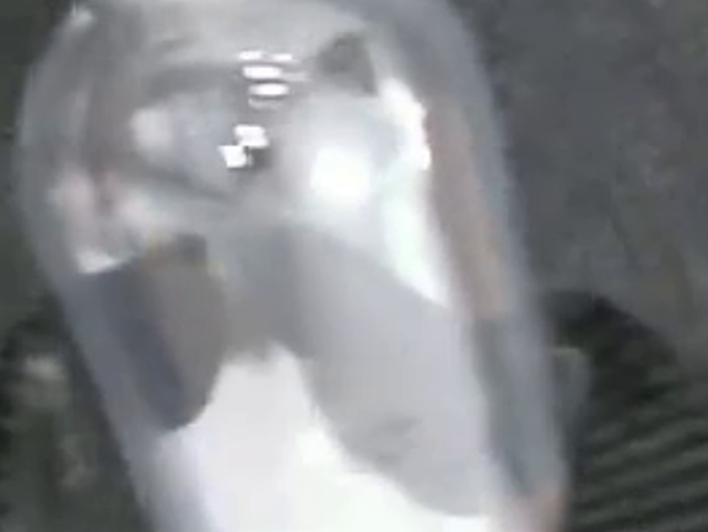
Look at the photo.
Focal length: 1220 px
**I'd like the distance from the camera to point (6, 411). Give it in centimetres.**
10.7 centimetres

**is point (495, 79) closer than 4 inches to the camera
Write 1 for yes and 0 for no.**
0

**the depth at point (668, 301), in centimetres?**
14.8 centimetres

